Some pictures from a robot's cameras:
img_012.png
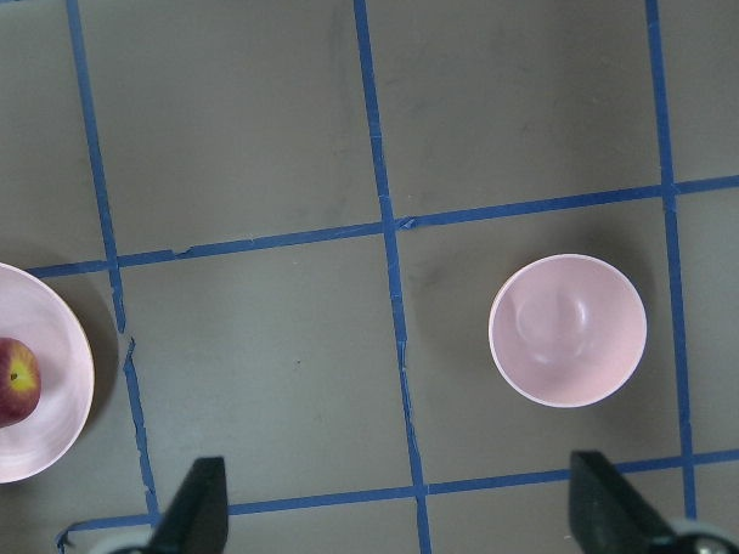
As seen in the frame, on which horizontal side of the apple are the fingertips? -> right
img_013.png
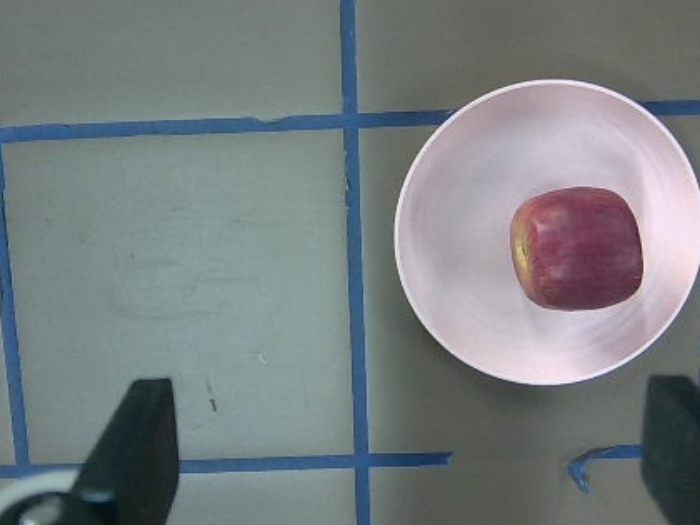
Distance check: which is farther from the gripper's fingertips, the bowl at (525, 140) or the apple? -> bowl
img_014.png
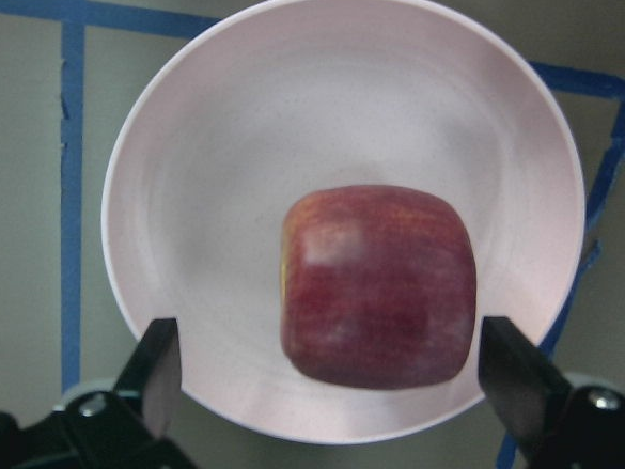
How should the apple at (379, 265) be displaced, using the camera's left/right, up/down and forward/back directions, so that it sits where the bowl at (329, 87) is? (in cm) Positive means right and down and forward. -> -1.2, -6.8, +4.9
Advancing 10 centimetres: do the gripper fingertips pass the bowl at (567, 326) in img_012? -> No.
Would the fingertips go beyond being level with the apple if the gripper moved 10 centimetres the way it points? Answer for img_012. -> No.
